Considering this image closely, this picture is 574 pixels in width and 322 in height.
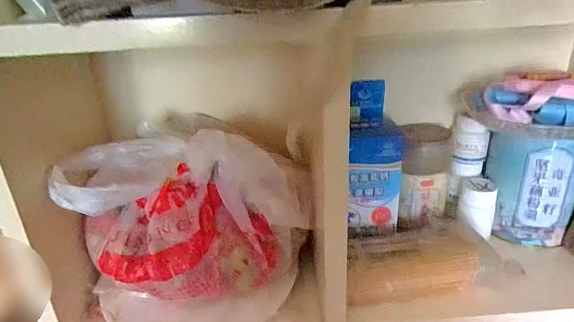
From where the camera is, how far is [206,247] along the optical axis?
342 mm

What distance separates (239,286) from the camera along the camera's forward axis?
351 millimetres

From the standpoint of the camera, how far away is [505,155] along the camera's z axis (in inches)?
17.61

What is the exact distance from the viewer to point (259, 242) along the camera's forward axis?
0.357 m

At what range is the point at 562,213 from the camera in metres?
0.425

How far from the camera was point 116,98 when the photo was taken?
0.472 metres

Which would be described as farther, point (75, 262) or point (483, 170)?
point (483, 170)

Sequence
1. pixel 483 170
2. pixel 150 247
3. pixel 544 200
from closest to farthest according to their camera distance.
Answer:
pixel 150 247
pixel 544 200
pixel 483 170

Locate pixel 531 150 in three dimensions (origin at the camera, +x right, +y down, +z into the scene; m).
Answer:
(0.250, -0.011, 0.406)

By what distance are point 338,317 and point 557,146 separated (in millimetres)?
276

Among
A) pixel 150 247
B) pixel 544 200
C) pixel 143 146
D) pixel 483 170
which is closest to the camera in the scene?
pixel 150 247

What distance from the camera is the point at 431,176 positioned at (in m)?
0.441

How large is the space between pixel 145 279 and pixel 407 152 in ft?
0.967

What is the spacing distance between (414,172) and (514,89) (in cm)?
12.6

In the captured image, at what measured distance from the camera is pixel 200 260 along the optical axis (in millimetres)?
338

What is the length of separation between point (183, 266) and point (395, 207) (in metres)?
0.237

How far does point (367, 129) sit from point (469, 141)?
12.8 cm

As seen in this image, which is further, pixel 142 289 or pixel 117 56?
pixel 117 56

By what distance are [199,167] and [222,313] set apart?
0.433 feet

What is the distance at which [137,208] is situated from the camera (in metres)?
0.352

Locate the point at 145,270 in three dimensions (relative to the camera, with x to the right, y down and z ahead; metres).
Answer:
(-0.119, 0.093, 0.335)

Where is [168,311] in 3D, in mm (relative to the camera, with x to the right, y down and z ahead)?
(-105, 133, 352)

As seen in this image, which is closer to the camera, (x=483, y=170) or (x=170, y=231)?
(x=170, y=231)
